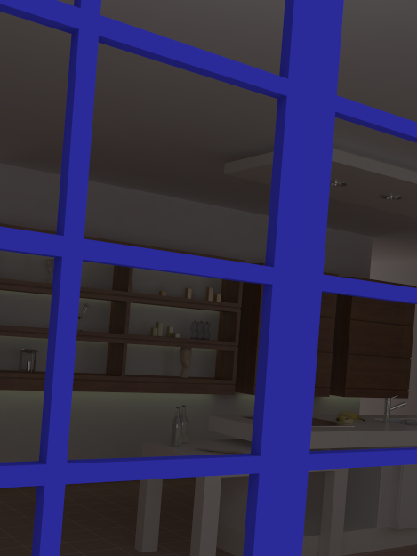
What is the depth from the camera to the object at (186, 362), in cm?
685.4
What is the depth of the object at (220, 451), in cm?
449.7
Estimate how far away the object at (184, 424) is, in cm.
478.4
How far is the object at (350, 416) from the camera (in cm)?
528.1
